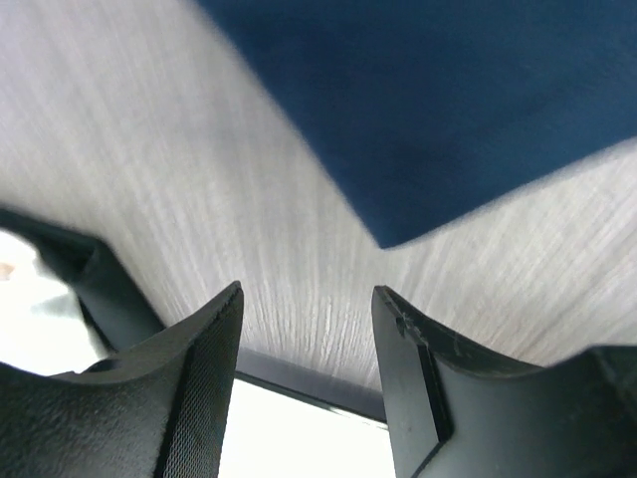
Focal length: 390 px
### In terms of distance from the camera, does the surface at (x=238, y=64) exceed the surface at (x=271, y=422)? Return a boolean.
False

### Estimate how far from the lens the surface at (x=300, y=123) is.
It's about 13.8 cm away.

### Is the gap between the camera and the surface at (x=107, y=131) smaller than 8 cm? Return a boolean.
False

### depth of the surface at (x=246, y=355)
33.6 cm from the camera.

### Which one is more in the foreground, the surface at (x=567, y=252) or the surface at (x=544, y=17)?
The surface at (x=544, y=17) is closer.

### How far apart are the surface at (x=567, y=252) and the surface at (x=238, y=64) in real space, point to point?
Somewhere around 13.8 cm.

